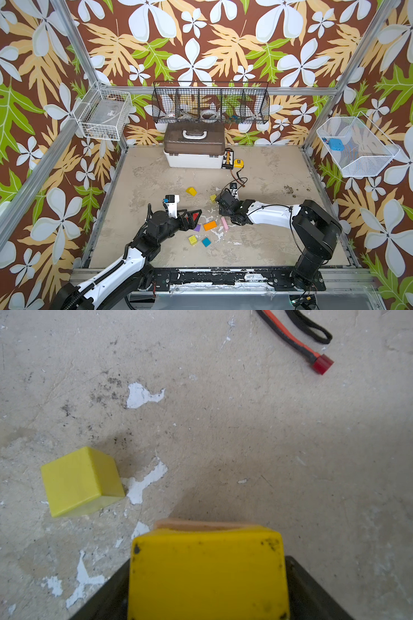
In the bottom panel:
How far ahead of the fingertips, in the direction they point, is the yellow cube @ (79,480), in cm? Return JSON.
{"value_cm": 3.0}

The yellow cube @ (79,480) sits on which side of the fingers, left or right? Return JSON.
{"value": "left"}

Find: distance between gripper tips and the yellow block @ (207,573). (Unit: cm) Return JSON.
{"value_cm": 2.9}

